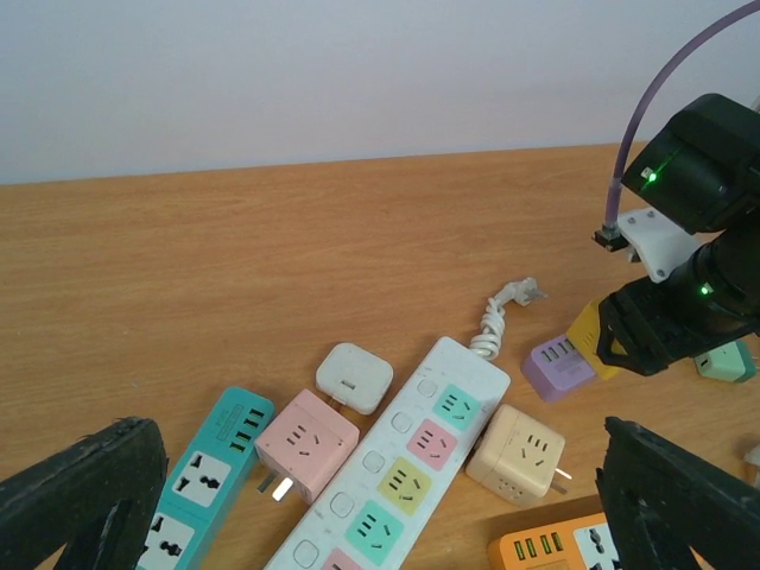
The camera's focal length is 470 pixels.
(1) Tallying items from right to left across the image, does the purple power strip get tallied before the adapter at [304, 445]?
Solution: yes
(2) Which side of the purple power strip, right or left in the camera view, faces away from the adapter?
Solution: right
